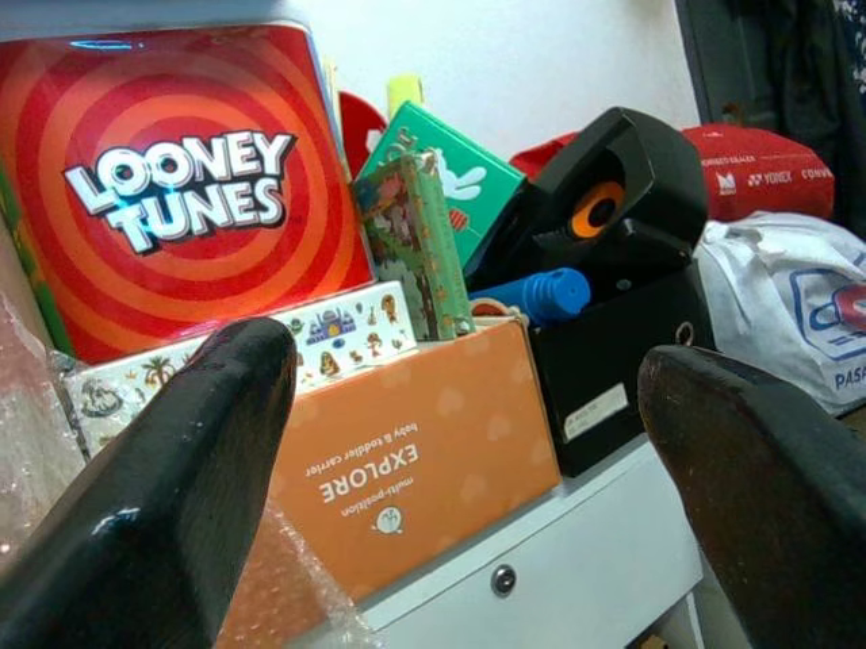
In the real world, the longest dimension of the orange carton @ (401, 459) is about 7.7 in.
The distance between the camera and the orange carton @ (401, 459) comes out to 14.1 in.
